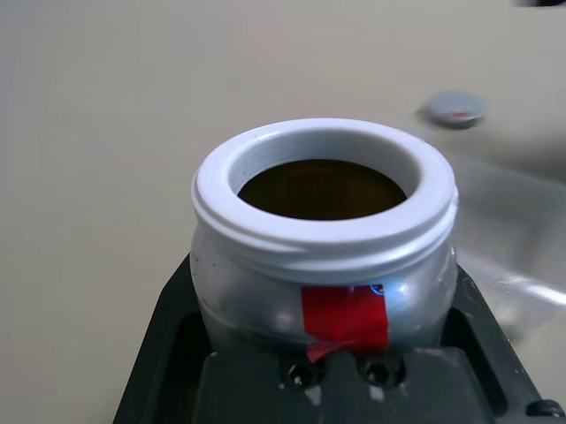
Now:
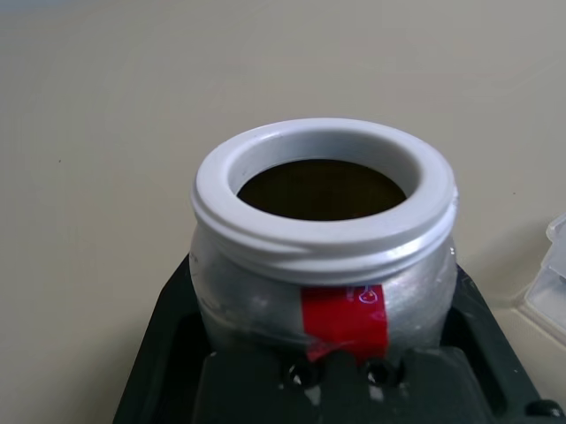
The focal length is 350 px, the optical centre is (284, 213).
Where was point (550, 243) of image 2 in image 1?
hidden
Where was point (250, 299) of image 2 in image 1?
moved
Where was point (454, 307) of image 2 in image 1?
on the gripper
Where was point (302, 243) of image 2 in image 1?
moved
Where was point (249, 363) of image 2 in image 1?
on the gripper
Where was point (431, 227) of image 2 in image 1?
on the gripper
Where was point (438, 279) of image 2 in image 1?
on the gripper
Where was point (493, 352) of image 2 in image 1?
on the gripper
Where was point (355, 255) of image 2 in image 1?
moved
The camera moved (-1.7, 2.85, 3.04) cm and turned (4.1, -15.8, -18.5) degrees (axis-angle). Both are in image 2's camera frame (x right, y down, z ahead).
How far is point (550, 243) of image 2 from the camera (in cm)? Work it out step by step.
Match in image 1: hidden, so can't triangulate
Estimated depth: about 18.3 cm
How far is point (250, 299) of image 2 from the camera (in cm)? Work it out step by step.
Match in image 1: it moved, so can't triangulate
Estimated depth: about 6.9 cm
